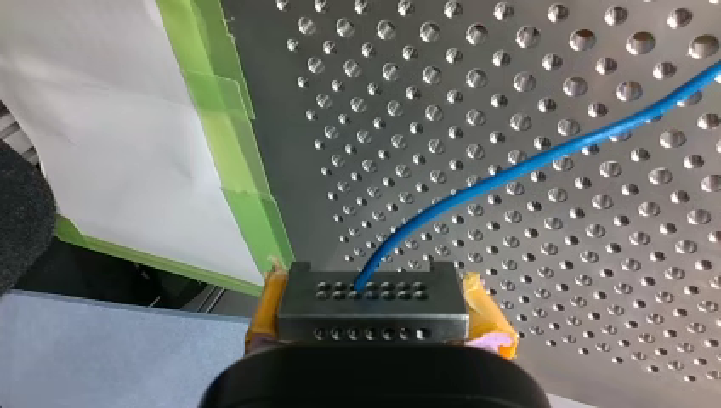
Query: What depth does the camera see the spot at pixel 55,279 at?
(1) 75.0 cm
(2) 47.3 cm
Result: 1
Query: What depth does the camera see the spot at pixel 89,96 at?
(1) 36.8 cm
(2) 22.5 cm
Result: 1
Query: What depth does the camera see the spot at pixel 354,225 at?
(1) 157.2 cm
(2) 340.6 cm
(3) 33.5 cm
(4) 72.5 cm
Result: 3
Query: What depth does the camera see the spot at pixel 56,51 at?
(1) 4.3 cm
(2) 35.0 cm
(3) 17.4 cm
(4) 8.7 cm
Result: 2
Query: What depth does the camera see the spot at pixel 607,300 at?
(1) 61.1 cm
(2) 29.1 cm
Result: 2
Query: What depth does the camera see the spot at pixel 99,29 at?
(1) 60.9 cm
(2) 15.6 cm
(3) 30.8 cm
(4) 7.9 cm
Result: 3
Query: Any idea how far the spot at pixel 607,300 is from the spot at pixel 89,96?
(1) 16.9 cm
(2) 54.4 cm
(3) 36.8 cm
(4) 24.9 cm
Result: 3
